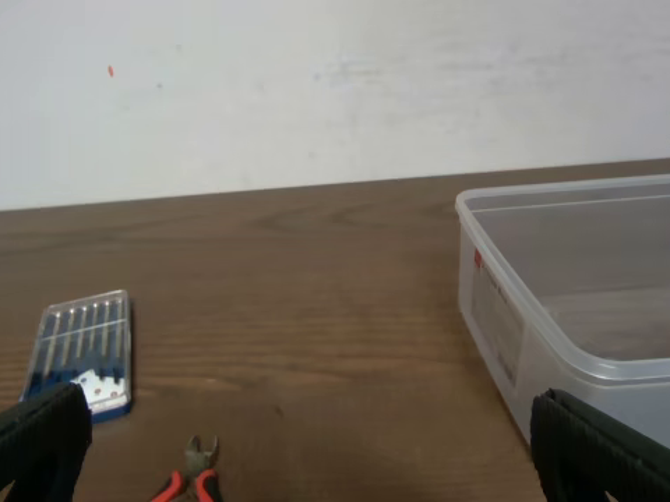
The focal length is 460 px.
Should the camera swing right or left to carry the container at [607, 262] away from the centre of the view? Left.
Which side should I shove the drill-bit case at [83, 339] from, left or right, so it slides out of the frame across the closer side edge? Right.
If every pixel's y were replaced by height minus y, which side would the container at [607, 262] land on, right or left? Right.
